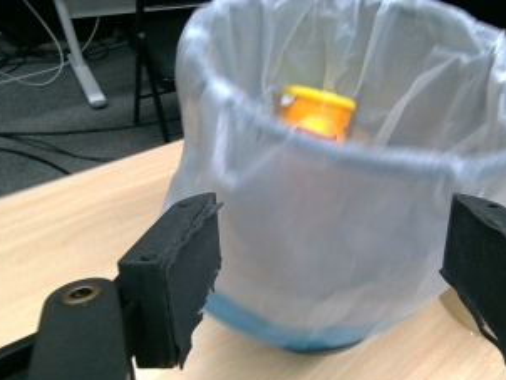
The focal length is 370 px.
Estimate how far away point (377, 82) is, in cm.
33.5
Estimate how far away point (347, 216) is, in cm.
17.6
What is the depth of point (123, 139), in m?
1.51
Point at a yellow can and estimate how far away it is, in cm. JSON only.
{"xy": [317, 111], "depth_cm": 31.5}
